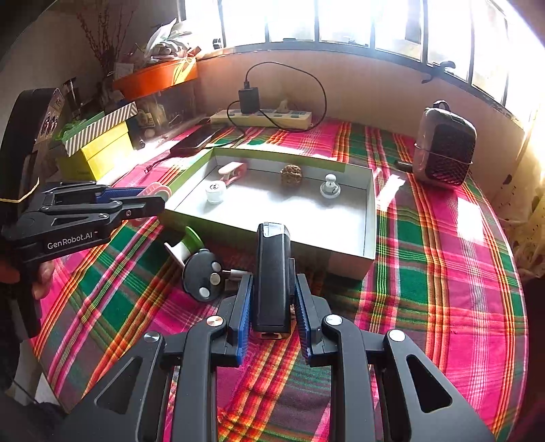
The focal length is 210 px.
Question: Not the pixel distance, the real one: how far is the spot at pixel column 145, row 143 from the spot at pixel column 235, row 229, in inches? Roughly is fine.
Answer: 19 in

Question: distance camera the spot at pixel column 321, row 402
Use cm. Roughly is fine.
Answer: 11 cm

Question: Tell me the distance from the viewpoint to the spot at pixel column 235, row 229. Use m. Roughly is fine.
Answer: 0.19 m

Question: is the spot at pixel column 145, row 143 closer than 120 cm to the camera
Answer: yes

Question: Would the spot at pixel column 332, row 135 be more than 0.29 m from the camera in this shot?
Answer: yes

